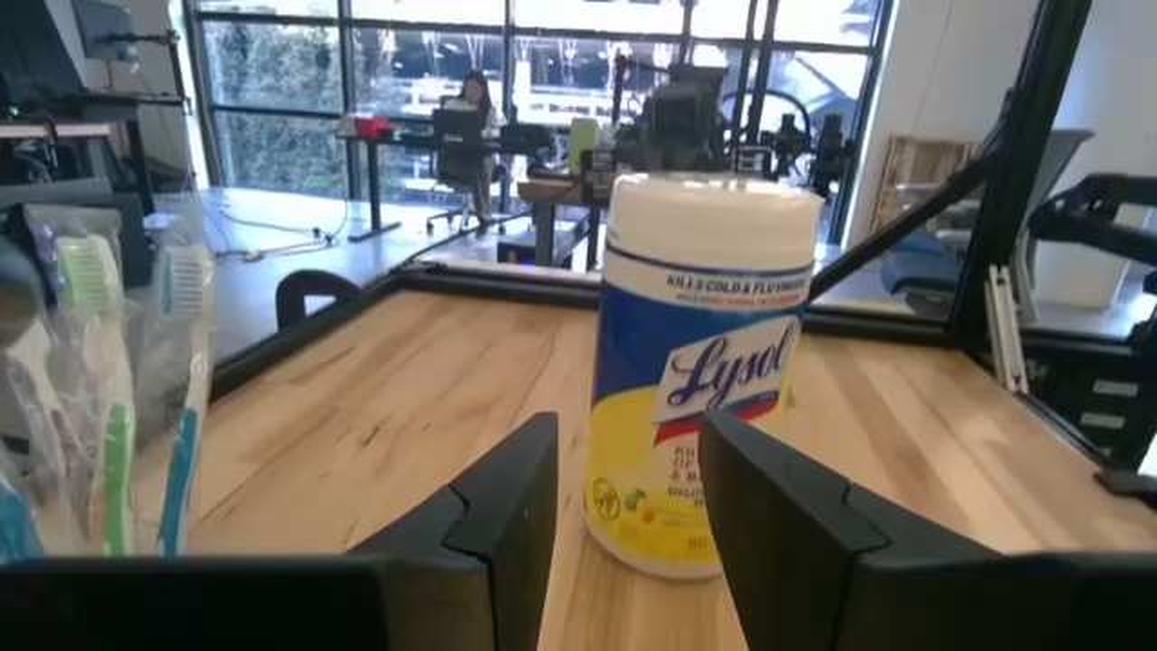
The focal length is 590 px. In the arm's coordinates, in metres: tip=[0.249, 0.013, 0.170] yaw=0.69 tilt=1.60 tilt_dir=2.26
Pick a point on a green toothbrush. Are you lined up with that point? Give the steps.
Green toothbrush: pixel (109, 416)
Going straight down, the gripper lands: below the image
Gap right in the image ≈ -0.188 m
Gap up in the image ≈ 0.102 m
Image right, in the arm's axes = (cos(yaw), sin(yaw)) = (cos(0.69), sin(0.69)) = (0.771, 0.637)
Image up, in the arm's axes = (-sin(yaw), cos(yaw)) = (-0.637, 0.771)
Move = gap right · image right + gap up · image up = -0.188 · (0.771, 0.637) + 0.102 · (-0.637, 0.771) = (-0.210, -0.041) m
Target = tip + move = (0.249, 0.013) + (-0.210, -0.041) = (0.039, -0.028) m
Length of the move = √((-0.210)² + (-0.041)²) = 0.214 m
Lined up (within 0.02 m)? 0.214 ≥ 0.02, so no
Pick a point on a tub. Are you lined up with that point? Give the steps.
Tub: pixel (704, 364)
Going straight down, the gripper lands: below the image
Gap right in the image ≈ 0.051 m
Gap up in the image ≈ 0.162 m
Image right, in the arm's axes = (cos(yaw), sin(yaw)) = (cos(0.69), sin(0.69)) = (0.771, 0.637)
Image up, in the arm's axes = (-sin(yaw), cos(yaw)) = (-0.637, 0.771)
Move = gap right · image right + gap up · image up = 0.051 · (0.771, 0.637) + 0.162 · (-0.637, 0.771) = (-0.064, 0.157) m
Target = tip + move = (0.249, 0.013) + (-0.064, 0.157) = (0.185, 0.170) m
Length of the move = √((-0.064)² + 0.157²) = 0.170 m
Lined up (within 0.02 m)? 0.170 ≥ 0.02, so no
